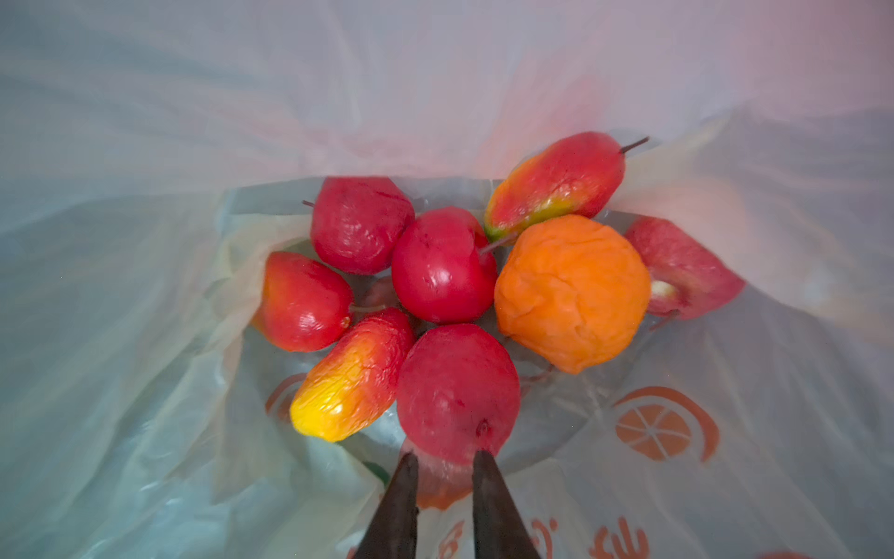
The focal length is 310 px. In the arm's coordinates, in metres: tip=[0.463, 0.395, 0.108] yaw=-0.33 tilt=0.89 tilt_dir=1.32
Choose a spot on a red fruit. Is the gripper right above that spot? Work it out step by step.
Red fruit: at (445, 278)
Where the gripper would land: (453, 457)
Gap right in the picture ~ -0.003 m
Gap up in the picture ~ 0.075 m
Picture right, in the arm's axes = (cos(yaw), sin(yaw)) = (cos(-0.33), sin(-0.33)) = (0.946, -0.324)
Picture up, in the arm's axes = (-sin(yaw), cos(yaw)) = (0.324, 0.946)
Move = gap right * picture right + gap up * picture up = -0.003 * (0.946, -0.324) + 0.075 * (0.324, 0.946) = (0.021, 0.072) m
Target = tip + move = (0.463, 0.395) + (0.021, 0.072) = (0.484, 0.467) m
Length of the move = sqrt(0.021**2 + 0.072**2) = 0.075 m
Lined up (within 0.02 m)? 0.075 >= 0.02, so no
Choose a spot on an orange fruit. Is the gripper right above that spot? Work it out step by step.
Orange fruit: at (572, 292)
Where the gripper would land: (453, 457)
Gap right in the picture ~ 0.051 m
Gap up in the picture ~ 0.060 m
Picture right, in the arm's axes = (cos(yaw), sin(yaw)) = (cos(-0.33), sin(-0.33)) = (0.946, -0.324)
Picture up, in the arm's axes = (-sin(yaw), cos(yaw)) = (0.324, 0.946)
Move = gap right * picture right + gap up * picture up = 0.051 * (0.946, -0.324) + 0.060 * (0.324, 0.946) = (0.068, 0.040) m
Target = tip + move = (0.463, 0.395) + (0.068, 0.040) = (0.531, 0.435) m
Length of the move = sqrt(0.068**2 + 0.040**2) = 0.079 m
Lined up (within 0.02 m)? 0.079 >= 0.02, so no
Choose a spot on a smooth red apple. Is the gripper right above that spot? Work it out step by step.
Smooth red apple: at (694, 284)
Where the gripper would land: (453, 457)
Gap right in the picture ~ 0.118 m
Gap up in the picture ~ 0.072 m
Picture right, in the arm's axes = (cos(yaw), sin(yaw)) = (cos(-0.33), sin(-0.33)) = (0.946, -0.324)
Picture up, in the arm's axes = (-sin(yaw), cos(yaw)) = (0.324, 0.946)
Move = gap right * picture right + gap up * picture up = 0.118 * (0.946, -0.324) + 0.072 * (0.324, 0.946) = (0.135, 0.030) m
Target = tip + move = (0.463, 0.395) + (0.135, 0.030) = (0.598, 0.425) m
Length of the move = sqrt(0.135**2 + 0.030**2) = 0.138 m
Lined up (within 0.02 m)? 0.138 >= 0.02, so no
